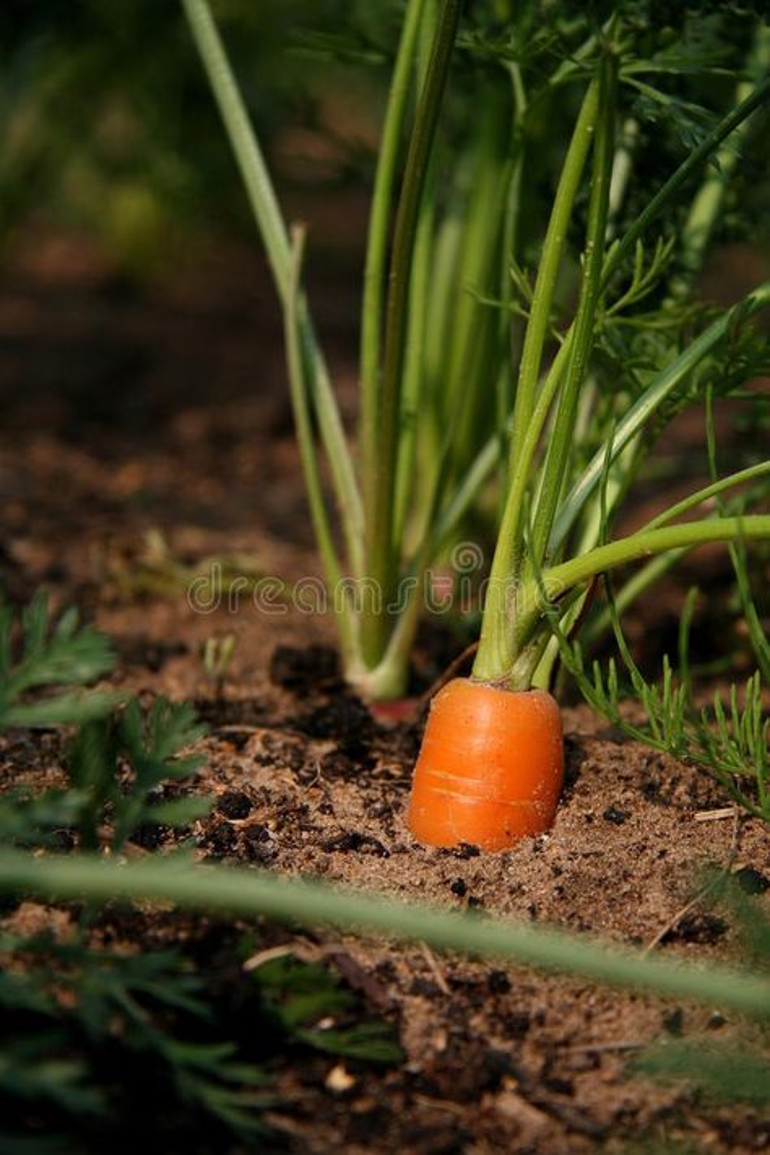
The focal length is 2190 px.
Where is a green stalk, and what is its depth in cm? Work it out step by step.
Position in the image: (532, 402)
Edges: (488, 674), (595, 80)
Size in pixels = √((595 − 488)² + (674 − 80)²) = 604 px
Real size ≈ 13.3 cm
Distance = focal length × real size / size in pixels = 2190 × 13.3 / 604 = 48.2 cm
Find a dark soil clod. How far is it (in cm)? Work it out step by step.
Position in the image: (304, 668)
Edges: (270, 666), (338, 668)
Size in pixels = √((338 − 270)² + (668 − 666)²) = 68 px
Real size ≈ 1.9 cm
Distance = focal length × real size / size in pixels = 2190 × 1.9 / 68 = 61.2 cm
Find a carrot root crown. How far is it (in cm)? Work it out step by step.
Position in the image: (488, 767)
Edges: (450, 845), (523, 691)
Size in pixels = √((523 − 450)² + (845 − 691)²) = 170 px
Real size ≈ 3.8 cm
Distance = focal length × real size / size in pixels = 2190 × 3.8 / 170 = 49.0 cm
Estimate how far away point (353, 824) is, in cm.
49.5
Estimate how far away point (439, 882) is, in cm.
47.4
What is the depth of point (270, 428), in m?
0.870
